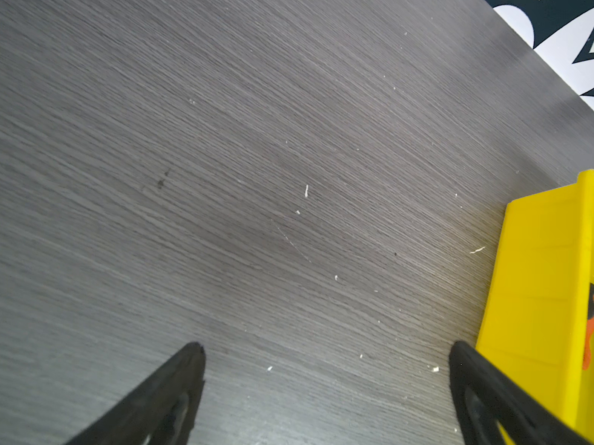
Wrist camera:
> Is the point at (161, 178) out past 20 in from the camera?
No.
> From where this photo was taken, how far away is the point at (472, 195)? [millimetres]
253 mm.
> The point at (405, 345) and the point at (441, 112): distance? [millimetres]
226 mm.
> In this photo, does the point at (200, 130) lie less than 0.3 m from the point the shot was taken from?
Yes.
